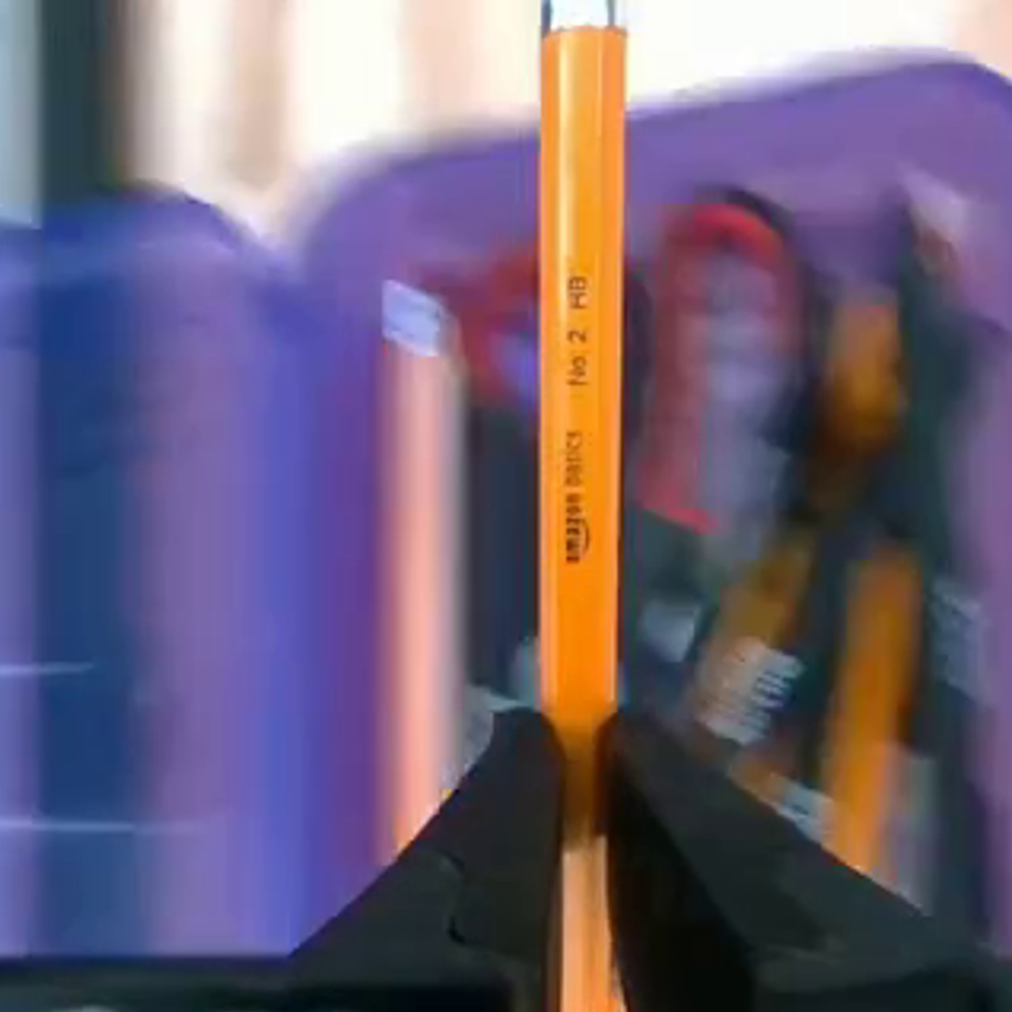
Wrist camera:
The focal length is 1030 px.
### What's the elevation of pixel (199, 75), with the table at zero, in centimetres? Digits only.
0

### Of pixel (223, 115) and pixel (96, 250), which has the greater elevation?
pixel (96, 250)

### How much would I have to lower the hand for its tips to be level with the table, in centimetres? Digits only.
10

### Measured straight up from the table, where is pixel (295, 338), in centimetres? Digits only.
3

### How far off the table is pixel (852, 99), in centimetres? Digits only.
3

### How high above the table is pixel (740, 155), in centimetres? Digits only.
2

